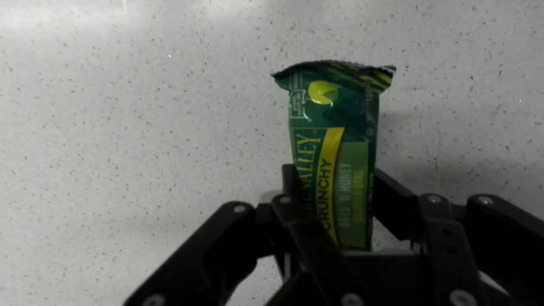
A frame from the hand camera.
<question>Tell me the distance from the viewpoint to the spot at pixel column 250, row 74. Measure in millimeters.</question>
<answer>243 mm</answer>
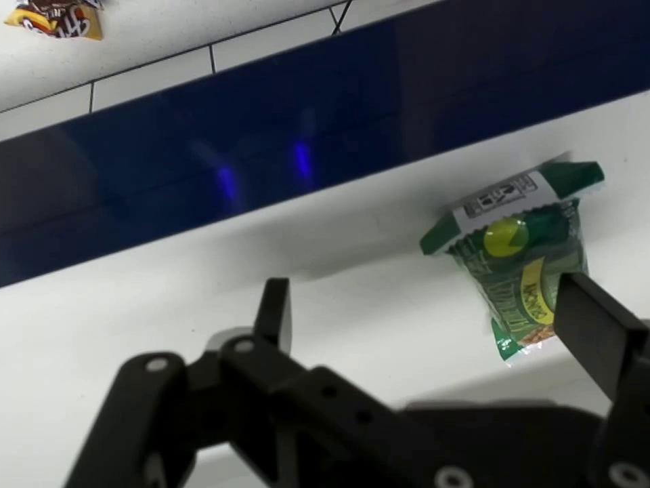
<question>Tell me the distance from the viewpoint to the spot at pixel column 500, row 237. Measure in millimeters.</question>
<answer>167 mm</answer>
